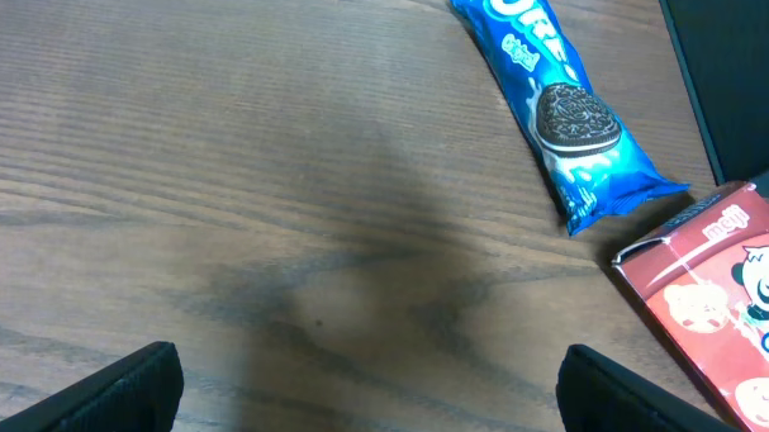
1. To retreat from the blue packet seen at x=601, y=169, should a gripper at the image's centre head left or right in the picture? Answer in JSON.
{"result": "left"}
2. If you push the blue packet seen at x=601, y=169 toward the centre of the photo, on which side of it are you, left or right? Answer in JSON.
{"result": "right"}
